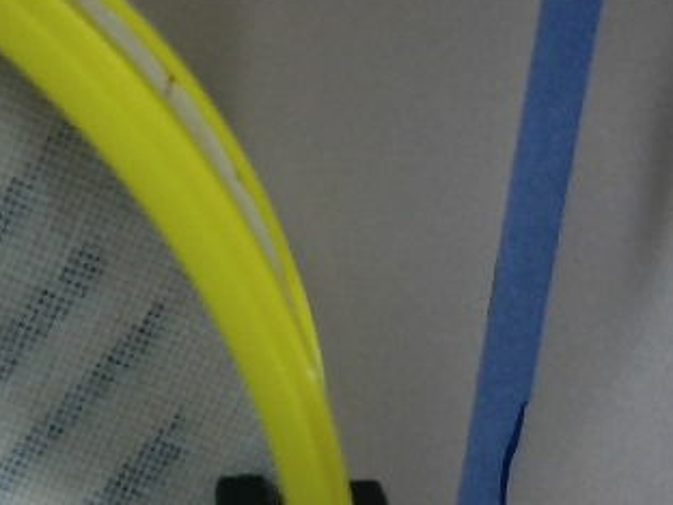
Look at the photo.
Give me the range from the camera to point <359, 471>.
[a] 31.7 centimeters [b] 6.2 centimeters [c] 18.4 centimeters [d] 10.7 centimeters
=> c
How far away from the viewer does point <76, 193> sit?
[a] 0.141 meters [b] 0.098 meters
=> a
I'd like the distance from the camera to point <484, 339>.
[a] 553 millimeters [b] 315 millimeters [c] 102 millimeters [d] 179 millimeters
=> d
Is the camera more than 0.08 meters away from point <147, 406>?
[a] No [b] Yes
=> b
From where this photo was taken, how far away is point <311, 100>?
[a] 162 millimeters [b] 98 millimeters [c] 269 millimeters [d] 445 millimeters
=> a
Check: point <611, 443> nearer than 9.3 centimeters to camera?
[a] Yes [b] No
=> b
